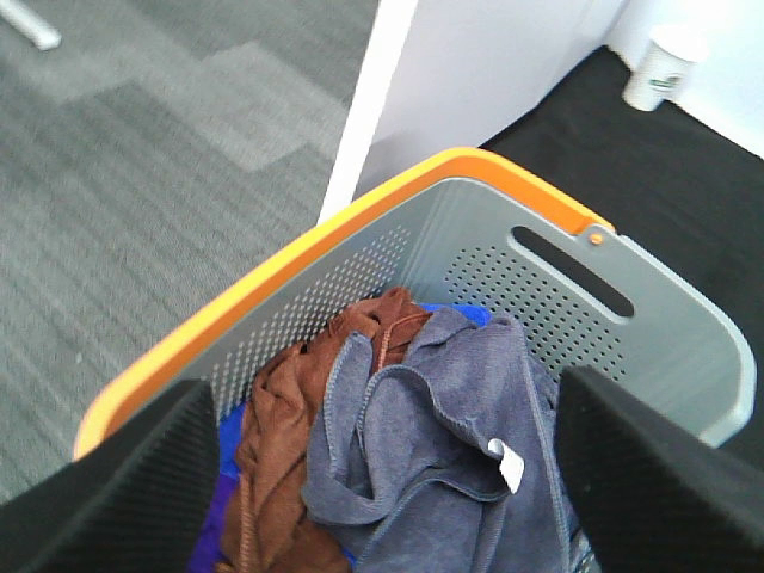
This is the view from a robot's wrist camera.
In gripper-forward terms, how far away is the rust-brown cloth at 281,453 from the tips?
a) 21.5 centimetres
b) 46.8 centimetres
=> a)
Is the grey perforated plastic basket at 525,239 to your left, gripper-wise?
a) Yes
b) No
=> b)
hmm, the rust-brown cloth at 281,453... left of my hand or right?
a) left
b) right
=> a)
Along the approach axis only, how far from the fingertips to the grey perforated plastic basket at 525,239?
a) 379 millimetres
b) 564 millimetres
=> a)
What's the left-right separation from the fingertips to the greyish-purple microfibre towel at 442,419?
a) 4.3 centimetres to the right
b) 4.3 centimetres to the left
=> a)
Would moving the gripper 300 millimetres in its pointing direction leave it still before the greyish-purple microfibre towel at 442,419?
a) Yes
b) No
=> b)
